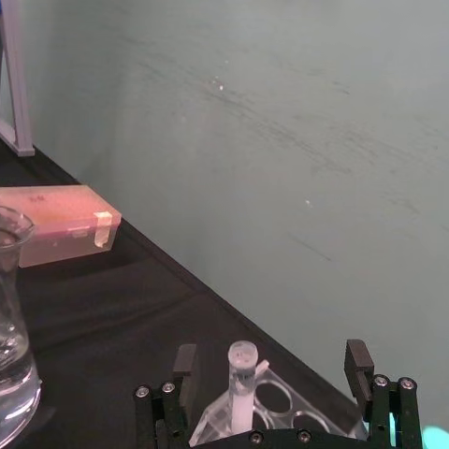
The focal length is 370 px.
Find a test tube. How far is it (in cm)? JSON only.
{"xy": [243, 351], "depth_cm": 22.5}
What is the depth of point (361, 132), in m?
0.69
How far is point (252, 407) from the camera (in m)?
0.23
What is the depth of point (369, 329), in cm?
74.0
